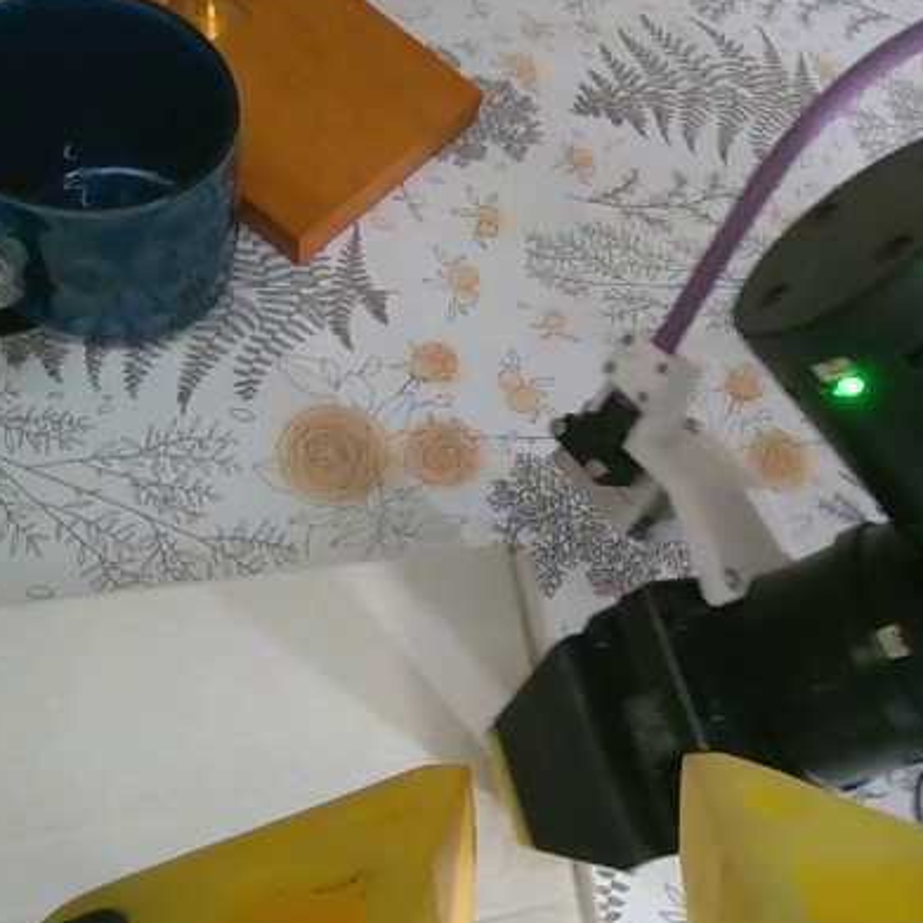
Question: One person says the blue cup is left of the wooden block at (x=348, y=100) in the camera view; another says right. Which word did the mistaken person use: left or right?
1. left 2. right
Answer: 2. right

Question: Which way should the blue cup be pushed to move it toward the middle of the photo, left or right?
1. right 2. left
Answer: 1. right

